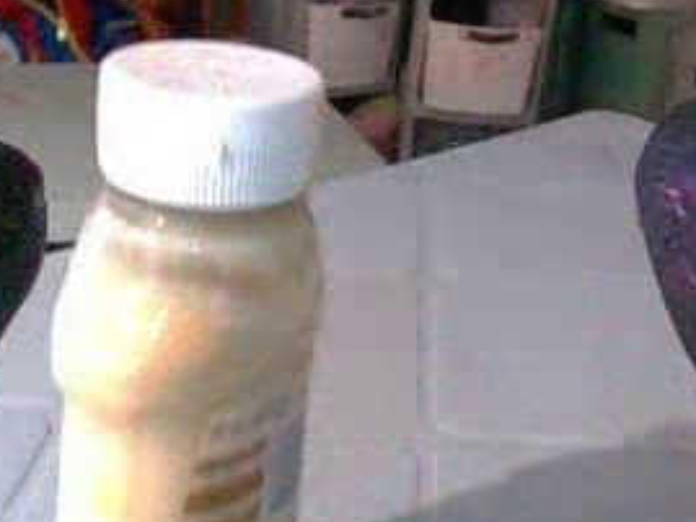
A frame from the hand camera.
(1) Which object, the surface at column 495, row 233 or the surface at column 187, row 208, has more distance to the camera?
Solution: the surface at column 495, row 233
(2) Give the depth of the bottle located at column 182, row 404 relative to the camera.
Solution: 0.174 meters
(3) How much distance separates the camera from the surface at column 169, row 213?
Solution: 0.170 meters
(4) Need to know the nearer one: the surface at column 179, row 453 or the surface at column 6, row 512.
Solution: the surface at column 179, row 453
